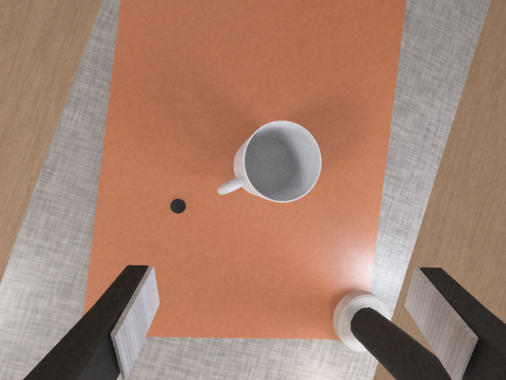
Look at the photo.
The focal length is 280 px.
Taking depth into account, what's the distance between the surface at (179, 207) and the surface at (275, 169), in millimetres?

Around 149 mm

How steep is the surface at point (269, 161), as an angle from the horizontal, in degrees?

Around 0°

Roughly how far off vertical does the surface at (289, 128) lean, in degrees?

Around 1°

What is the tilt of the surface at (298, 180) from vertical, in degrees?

Around 1°

